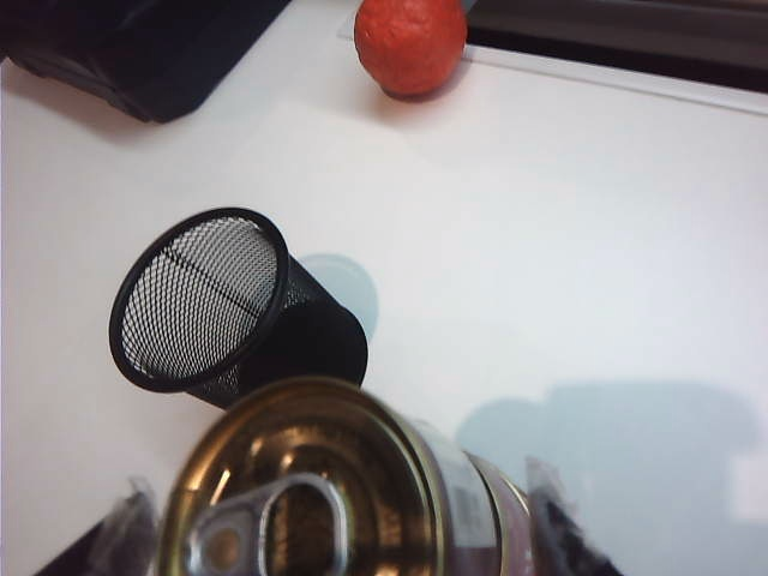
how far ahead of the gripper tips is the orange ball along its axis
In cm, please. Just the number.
30.8

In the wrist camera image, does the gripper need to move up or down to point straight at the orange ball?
up

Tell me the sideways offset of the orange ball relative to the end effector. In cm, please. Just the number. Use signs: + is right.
+1.4

